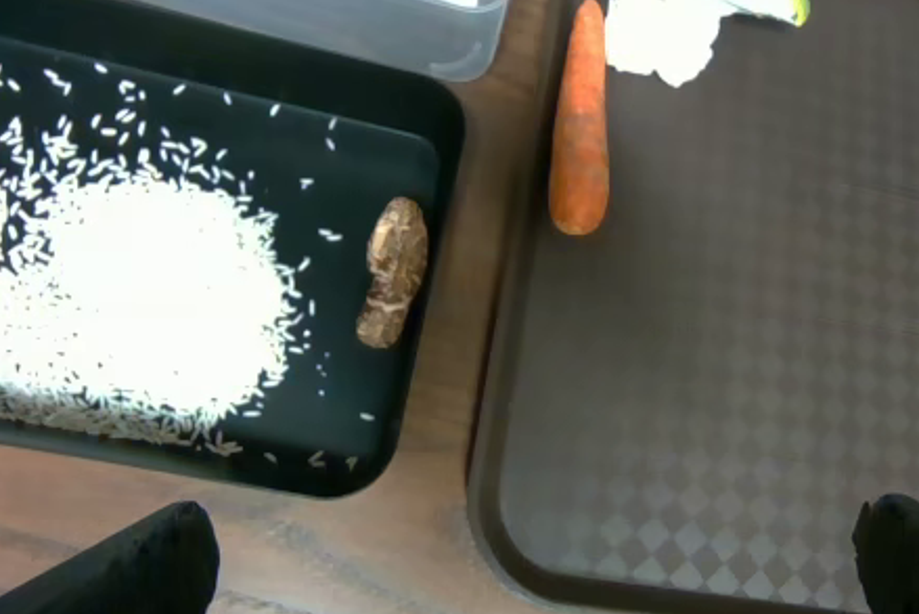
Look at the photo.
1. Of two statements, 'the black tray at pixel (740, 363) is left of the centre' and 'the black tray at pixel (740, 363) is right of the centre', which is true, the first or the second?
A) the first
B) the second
B)
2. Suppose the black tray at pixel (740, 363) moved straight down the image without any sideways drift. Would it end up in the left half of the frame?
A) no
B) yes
A)
